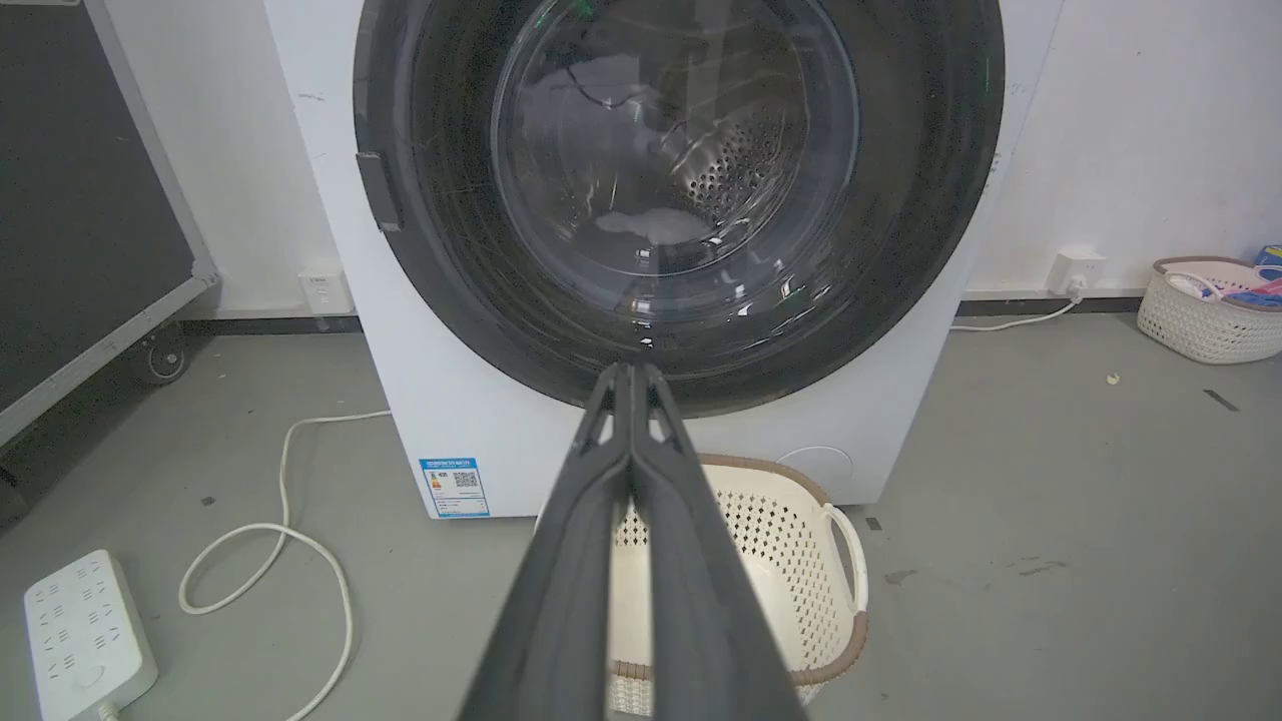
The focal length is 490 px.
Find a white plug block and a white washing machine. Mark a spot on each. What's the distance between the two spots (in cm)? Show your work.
White plug block: pixel (1079, 263), depth ≈ 105.8 cm
White washing machine: pixel (674, 183), depth ≈ 45.9 cm
Difference in the image plane ≈ 95.0 cm
Depth difference = 105.8 - 45.9 = 59.9 cm
Distance = sqrt(difference in the image plane^2 + depth difference^2) = sqrt(95.0^2 + 59.9^2) = 112.3 cm
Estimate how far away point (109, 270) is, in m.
0.804
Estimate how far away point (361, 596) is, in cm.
59.6
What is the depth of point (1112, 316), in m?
1.137
